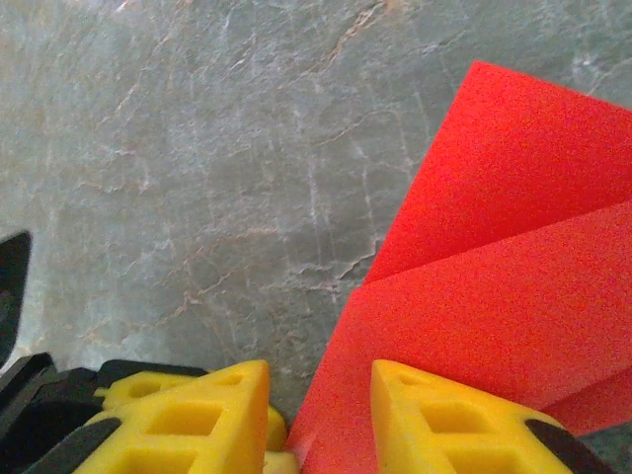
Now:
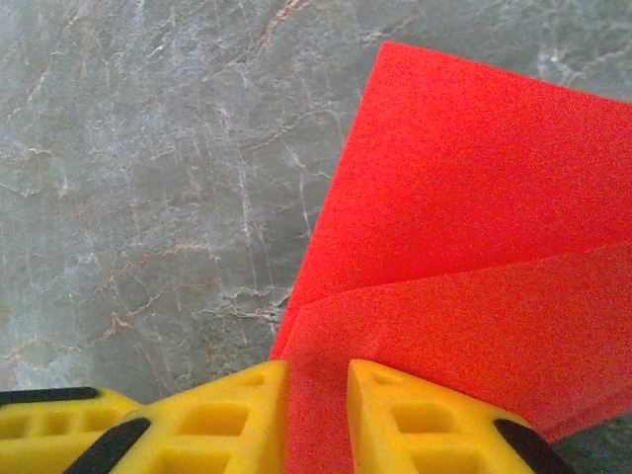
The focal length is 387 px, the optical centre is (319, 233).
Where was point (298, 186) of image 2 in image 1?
[362, 174]
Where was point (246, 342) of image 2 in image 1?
[309, 312]
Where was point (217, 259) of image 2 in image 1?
[285, 240]
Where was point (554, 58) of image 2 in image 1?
[586, 62]
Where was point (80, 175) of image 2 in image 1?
[161, 172]
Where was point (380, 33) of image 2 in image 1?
[437, 45]
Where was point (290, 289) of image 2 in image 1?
[352, 264]
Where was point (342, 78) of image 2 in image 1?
[402, 83]
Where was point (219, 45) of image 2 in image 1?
[294, 58]
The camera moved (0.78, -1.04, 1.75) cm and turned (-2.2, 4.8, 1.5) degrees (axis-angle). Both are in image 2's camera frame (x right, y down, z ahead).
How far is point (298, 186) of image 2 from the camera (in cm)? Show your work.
Match in image 1: (362, 174)
Lens distortion: small
Without the rotation = (362, 174) rotated by (2.2, -4.8, -1.5) degrees = (328, 158)
Shift in x = 328 - 298 = 30 px
Pixels from centre = 328 - 319 = 9 px
Depth = (focal length · move right - pixels from centre · move ahead) / shift = (387 · 0.78 - 9 · 1.75) / 30 = (301.86 - 15.75) / 30 = 286.11 / 30 = 9.5 cm
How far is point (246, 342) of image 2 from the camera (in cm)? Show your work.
Match in image 1: (309, 312)
Lens distortion: small
Without the rotation = (309, 312) rotated by (2.2, -4.8, -1.5) degrees = (278, 298)
Shift in y = 298 - 342 = -44 px
Pixels from centre = 298 - 233 = 65 px
Depth = (focal length · move down - pixels from centre · move ahead) / shift = (387 · (-1.04) - 65 · 1.75) / (-44) = (-402.48 - 113.75) / (-44) = -516.23 / (-44) = 11.7 cm
